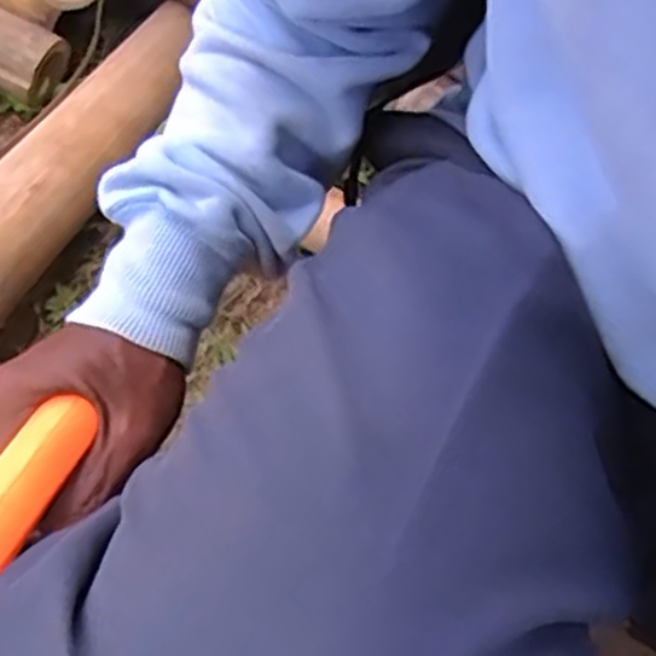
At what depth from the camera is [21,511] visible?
343mm

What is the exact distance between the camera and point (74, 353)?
369 mm

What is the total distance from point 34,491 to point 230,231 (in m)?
0.14

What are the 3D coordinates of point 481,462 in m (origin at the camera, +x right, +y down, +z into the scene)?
(0.036, 0.032, 0.227)

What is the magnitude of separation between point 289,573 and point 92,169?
590 millimetres

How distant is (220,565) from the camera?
0.647ft

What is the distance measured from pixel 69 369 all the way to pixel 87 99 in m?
0.47

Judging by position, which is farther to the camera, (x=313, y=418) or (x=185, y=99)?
(x=185, y=99)

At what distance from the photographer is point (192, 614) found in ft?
0.63

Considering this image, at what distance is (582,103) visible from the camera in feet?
0.86

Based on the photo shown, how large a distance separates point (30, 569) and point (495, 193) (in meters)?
0.22

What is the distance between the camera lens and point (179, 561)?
0.20m

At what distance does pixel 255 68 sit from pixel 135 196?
3.15 inches

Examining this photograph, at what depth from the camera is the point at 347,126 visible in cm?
41.3

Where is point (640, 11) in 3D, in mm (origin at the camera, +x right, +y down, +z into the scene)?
(73, -75, 218)

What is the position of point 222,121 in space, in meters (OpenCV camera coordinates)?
(-0.048, -0.095, 0.404)

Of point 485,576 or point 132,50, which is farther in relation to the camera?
point 132,50

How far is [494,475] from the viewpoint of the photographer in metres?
0.23

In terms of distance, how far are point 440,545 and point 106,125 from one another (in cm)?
62.7

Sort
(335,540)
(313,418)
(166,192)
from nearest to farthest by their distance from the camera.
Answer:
(335,540) < (313,418) < (166,192)

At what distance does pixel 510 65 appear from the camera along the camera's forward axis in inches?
12.44

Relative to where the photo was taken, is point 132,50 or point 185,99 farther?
point 132,50

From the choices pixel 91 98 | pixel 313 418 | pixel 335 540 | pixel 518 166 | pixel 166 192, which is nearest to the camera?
pixel 335 540
